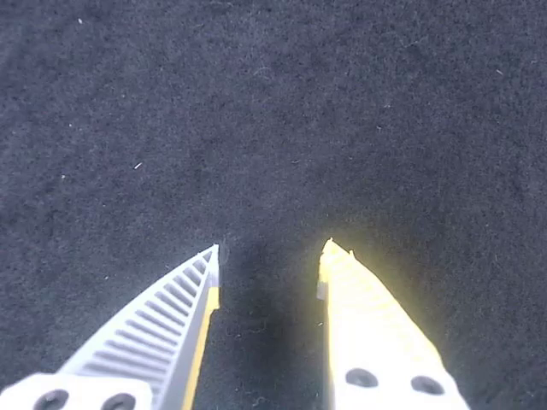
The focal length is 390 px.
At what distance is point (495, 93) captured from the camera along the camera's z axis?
173 mm

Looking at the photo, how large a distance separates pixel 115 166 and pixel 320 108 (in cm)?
8.2

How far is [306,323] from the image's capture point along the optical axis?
0.16 meters

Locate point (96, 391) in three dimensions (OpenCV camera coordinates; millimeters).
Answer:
(-29, 33, 68)

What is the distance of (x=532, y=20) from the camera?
0.576ft

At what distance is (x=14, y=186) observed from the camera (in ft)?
0.45

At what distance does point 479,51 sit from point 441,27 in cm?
2.1

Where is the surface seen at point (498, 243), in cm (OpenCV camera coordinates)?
(10.6, 2.0, 17.7)

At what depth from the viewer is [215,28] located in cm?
14.7

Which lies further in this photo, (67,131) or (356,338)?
(67,131)

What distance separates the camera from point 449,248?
17.2cm

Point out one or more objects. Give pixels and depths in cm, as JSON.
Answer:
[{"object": "black table", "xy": [257, 102], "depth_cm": 15.2}]

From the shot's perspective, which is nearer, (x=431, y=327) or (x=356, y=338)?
(x=356, y=338)

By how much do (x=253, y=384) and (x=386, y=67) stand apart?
0.462ft

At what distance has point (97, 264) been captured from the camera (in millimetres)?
143

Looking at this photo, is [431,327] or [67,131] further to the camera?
[431,327]

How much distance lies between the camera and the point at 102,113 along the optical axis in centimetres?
14.1

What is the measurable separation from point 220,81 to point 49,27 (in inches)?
2.42
